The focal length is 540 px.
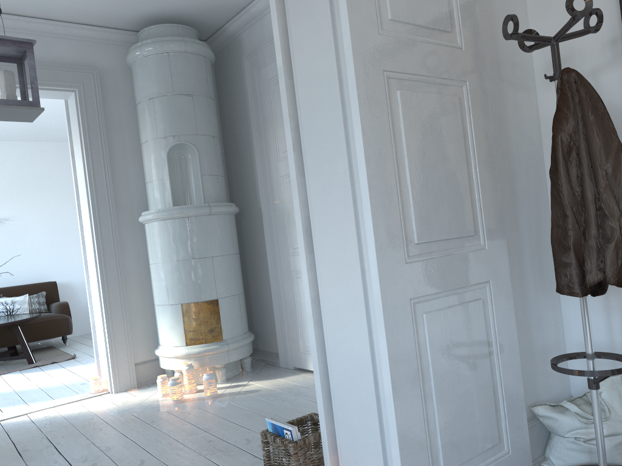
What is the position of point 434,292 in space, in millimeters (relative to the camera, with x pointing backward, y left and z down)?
(-1748, -401, 162)

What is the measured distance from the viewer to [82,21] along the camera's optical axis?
403 centimetres

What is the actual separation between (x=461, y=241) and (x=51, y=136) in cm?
706

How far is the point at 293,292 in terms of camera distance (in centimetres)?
409

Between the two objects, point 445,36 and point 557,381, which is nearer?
point 445,36

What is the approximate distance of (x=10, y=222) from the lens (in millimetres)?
7307

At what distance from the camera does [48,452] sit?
9.65 ft

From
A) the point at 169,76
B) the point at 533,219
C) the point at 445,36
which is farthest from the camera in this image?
the point at 169,76

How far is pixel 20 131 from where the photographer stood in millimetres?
6975

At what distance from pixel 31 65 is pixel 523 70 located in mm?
2158

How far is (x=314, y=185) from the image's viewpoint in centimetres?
183

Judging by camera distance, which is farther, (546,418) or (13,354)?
(13,354)

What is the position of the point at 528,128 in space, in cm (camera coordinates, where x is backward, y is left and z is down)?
(-229, -93, -49)

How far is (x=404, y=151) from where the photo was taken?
1715 millimetres

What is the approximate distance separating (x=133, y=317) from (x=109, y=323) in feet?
0.69

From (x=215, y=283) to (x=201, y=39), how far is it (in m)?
2.17

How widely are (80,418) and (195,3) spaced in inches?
119

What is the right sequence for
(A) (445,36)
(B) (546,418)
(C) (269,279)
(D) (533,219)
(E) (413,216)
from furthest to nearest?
(C) (269,279) → (D) (533,219) → (B) (546,418) → (A) (445,36) → (E) (413,216)

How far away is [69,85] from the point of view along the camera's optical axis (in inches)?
159

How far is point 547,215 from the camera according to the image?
2338mm

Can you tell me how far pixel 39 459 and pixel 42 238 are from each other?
17.6 feet

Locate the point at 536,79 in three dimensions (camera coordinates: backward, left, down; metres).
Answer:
(-2.34, -0.98, -0.71)

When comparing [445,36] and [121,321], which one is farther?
[121,321]
